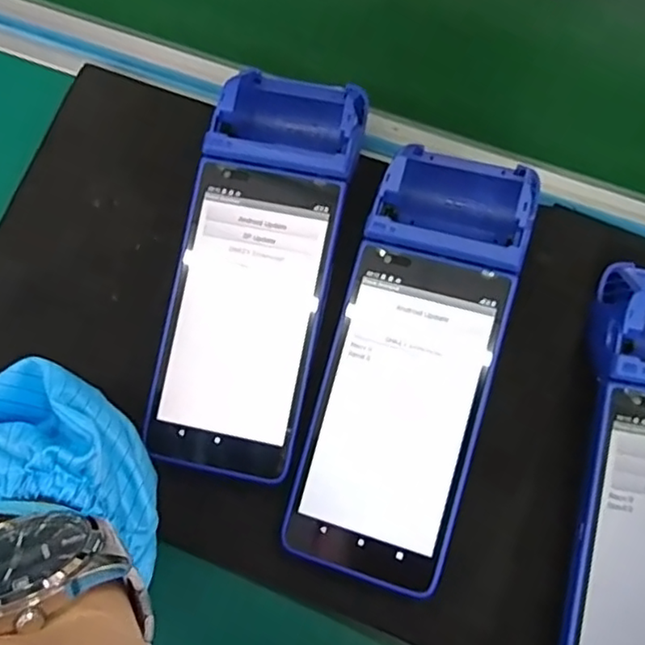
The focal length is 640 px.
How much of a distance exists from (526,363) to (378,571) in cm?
13.6

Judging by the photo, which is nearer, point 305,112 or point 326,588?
point 326,588

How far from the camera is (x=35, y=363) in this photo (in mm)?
228

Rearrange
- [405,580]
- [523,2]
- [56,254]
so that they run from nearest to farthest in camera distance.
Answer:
1. [405,580]
2. [56,254]
3. [523,2]

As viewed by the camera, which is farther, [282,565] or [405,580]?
[282,565]

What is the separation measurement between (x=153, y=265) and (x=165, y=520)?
0.486 ft

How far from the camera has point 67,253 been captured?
0.382m

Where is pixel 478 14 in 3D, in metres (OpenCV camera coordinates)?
(0.221, -0.437, 0.905)

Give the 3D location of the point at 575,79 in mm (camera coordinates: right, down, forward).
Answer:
(352, -338, 887)

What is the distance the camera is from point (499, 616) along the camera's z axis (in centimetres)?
31.3

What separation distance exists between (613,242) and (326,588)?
0.252 m

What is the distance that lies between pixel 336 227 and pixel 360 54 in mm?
718

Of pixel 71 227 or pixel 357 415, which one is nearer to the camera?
pixel 357 415

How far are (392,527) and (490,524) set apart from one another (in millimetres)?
55

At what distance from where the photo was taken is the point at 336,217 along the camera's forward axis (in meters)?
0.337

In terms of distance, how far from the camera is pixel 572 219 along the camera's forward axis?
0.376 m

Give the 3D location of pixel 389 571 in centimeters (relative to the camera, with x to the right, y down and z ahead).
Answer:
(3.3, 12.1, 31.0)

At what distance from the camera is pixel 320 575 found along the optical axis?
0.337 m

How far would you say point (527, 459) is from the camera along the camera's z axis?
0.335 meters

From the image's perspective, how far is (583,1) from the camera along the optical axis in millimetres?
843

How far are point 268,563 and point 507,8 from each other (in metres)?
0.839

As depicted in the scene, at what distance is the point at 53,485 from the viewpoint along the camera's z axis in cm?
20.0

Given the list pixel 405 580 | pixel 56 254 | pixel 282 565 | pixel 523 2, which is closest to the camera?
pixel 405 580
